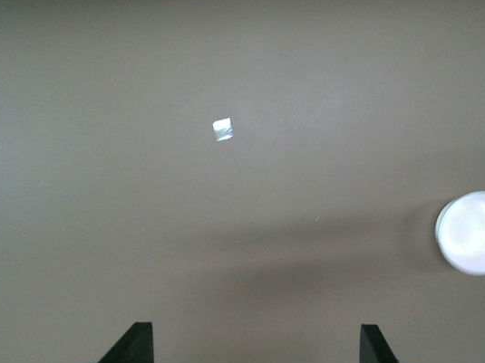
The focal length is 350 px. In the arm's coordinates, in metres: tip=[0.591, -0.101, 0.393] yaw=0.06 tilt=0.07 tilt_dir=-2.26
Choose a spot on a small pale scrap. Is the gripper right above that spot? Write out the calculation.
Small pale scrap: at (221, 127)
Spot straight below the gripper: (285, 202)
Offset right in the image ≈ -0.099 m
Offset up in the image ≈ 0.121 m
Image right, in the arm's axes = (cos(yaw), sin(yaw)) = (cos(0.06), sin(0.06)) = (0.998, 0.060)
Image up, in the arm's axes = (-sin(yaw), cos(yaw)) = (-0.060, 0.998)
Move = offset right · image right + offset up · image up = -0.099 · (0.998, 0.060) + 0.121 · (-0.060, 0.998) = (-0.106, 0.115) m
Goal = tip + move = (0.591, -0.101) + (-0.106, 0.115) = (0.485, 0.014) m
Distance to move = √((-0.106)² + 0.115²) = 0.156 m
Lined up (within 0.02 m)? 0.156 ≥ 0.02, so no
